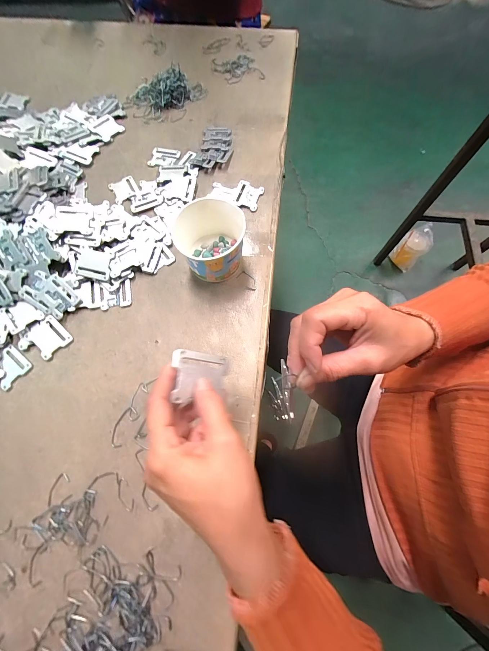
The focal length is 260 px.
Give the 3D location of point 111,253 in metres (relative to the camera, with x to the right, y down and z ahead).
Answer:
(-0.194, -0.105, 0.386)

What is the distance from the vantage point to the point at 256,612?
5.85 inches

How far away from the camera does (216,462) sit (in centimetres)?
16.8

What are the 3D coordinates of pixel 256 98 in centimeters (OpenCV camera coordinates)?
(2.4, -44.5, 51.7)

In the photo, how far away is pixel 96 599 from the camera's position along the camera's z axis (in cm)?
27.3

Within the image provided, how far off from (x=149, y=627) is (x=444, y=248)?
1.65 metres

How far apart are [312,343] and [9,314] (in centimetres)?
41.7

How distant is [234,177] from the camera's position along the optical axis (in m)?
0.46

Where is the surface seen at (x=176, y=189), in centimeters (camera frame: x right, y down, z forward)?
(-11.2, -22.6, 43.7)

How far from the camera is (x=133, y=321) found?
374 millimetres

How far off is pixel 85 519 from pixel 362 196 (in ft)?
5.54

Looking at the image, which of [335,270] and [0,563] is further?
[335,270]

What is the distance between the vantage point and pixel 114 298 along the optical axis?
0.39m

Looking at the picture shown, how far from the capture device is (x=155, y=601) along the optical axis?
0.889 ft

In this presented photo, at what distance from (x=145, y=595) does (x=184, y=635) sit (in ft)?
0.18

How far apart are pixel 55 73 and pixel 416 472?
948 mm

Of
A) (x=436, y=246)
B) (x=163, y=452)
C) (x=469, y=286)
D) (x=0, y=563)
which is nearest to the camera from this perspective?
(x=163, y=452)

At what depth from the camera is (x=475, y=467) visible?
20.0 centimetres

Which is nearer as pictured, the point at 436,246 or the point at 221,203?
the point at 221,203

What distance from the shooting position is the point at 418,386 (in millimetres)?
312

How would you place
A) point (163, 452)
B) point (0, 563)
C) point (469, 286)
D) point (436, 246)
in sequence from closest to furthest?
1. point (163, 452)
2. point (469, 286)
3. point (0, 563)
4. point (436, 246)

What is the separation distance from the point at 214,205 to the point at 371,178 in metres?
1.55

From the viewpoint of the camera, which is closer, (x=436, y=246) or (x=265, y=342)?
(x=265, y=342)
